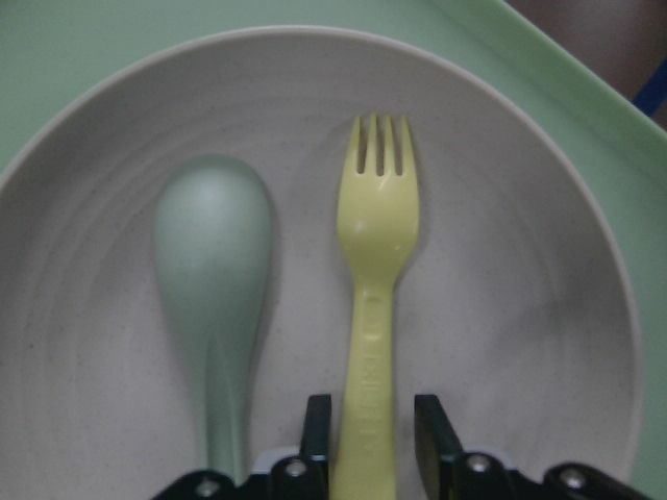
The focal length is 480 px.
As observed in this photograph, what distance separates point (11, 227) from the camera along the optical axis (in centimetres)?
13.4

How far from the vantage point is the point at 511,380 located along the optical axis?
0.527ft

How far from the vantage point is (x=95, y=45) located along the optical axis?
166mm

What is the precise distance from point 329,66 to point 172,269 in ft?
0.260

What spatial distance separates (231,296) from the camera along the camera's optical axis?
0.473ft

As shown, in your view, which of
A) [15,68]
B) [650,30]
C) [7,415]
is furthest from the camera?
[650,30]

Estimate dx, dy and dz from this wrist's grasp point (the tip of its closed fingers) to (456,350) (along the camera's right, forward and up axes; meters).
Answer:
(0.029, 0.002, 0.025)

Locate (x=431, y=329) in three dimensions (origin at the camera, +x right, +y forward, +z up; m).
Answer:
(0.033, 0.162, -0.026)

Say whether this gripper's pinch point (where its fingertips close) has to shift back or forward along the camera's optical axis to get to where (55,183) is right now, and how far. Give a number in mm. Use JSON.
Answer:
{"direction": "back", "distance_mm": 20}

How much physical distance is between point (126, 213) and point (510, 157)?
12.3 cm

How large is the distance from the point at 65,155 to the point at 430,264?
11.8cm

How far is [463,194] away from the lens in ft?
0.537

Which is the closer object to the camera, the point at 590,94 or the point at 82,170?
the point at 82,170

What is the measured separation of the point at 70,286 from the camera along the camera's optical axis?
14.8 centimetres

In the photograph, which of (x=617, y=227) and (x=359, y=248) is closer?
(x=359, y=248)

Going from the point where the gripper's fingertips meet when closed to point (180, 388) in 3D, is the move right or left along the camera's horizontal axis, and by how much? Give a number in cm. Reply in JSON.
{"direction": "left", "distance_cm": 6.1}

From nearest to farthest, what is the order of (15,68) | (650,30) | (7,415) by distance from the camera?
1. (7,415)
2. (15,68)
3. (650,30)

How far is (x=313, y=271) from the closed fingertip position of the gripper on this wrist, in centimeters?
5.5

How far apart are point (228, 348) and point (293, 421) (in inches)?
1.28

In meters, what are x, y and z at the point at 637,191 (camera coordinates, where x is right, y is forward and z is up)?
(0.112, 0.179, 0.023)

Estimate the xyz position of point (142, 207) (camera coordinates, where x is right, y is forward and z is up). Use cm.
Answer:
(-6.2, 15.5, 1.4)

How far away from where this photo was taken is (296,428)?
0.154 metres

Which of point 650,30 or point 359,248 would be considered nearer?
point 359,248

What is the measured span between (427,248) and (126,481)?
121 millimetres

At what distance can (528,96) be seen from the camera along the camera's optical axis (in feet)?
0.587

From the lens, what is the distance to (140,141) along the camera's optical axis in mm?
151
